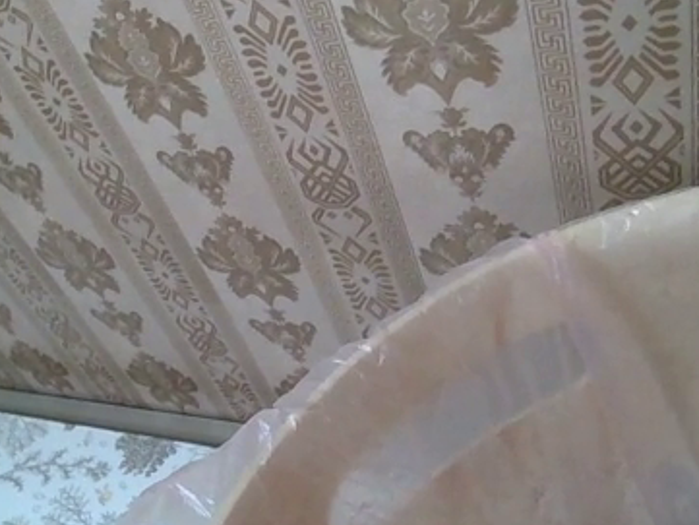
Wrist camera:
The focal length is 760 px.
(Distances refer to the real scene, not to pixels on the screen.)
* **point <90, 297> to point <579, 202> dist:** 35.1 centimeters
* **camera range to point <146, 415>:** 61.1 centimeters
* **point <579, 202> depth:** 34.2 centimeters
